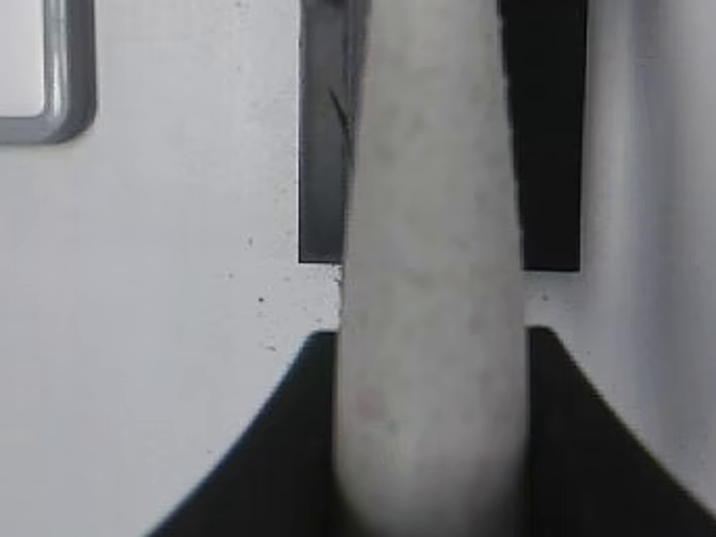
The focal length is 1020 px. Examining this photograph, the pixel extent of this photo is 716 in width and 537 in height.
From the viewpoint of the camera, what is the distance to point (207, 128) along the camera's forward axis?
29.4cm

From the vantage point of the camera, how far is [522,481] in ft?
0.296

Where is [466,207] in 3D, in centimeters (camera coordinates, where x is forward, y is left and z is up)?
(9.2, -1.0, 0.5)

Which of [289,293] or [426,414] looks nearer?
[426,414]

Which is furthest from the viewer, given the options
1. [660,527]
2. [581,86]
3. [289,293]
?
[289,293]

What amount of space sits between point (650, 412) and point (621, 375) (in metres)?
0.014

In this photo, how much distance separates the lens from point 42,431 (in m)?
0.316

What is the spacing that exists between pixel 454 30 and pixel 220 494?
0.048 m

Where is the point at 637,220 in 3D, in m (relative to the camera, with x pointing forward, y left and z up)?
(0.282, -0.078, 0.013)

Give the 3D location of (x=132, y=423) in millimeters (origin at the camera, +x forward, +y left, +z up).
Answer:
(312, 65, -45)

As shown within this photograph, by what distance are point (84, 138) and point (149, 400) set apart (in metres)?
0.078

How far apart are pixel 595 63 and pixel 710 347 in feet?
0.284

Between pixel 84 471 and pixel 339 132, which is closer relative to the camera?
pixel 339 132

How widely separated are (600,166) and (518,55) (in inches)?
1.53

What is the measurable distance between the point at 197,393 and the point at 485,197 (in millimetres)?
226

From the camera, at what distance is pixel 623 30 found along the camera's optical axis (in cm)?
27.3

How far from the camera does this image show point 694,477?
0.961ft

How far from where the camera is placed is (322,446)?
0.093m

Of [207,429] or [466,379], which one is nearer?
[466,379]

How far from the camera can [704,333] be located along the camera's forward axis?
11.22 inches

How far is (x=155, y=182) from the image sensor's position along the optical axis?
29.9cm

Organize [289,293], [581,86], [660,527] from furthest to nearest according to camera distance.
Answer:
[289,293], [581,86], [660,527]

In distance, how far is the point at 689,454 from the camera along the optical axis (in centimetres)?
29.2
